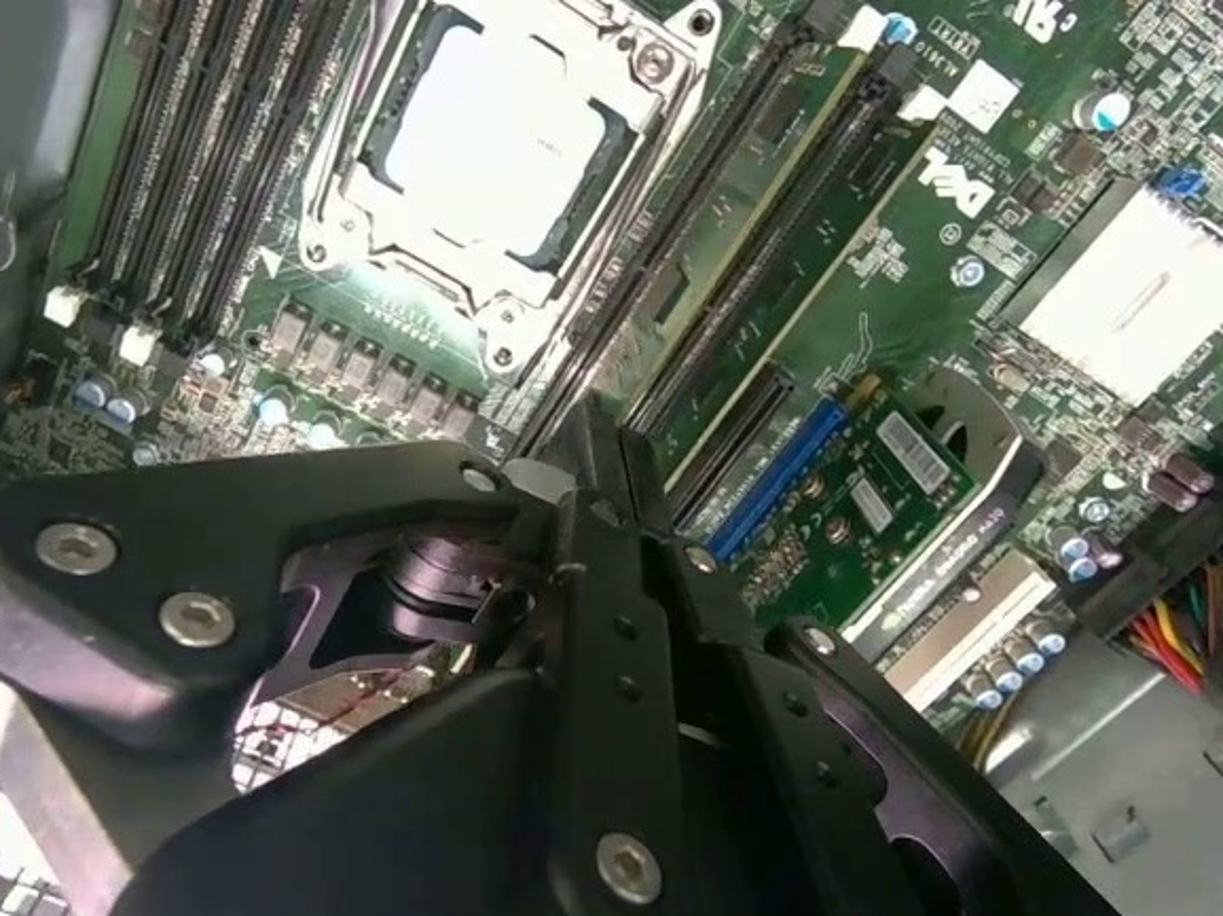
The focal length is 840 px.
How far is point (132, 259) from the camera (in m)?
0.22
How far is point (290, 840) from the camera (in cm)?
6.2
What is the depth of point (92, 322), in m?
0.21
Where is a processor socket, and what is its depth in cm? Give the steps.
Pixel: (510, 136)
Edge pixels: (371, 55), (641, 208)
Span in pixels = √((641 - 371)² + (208 - 55)²) = 310 px
Actual span ≈ 7.4 cm
Depth = focal length · actual span / span in pixels = 840 · 7.4 / 310 = 20.1 cm
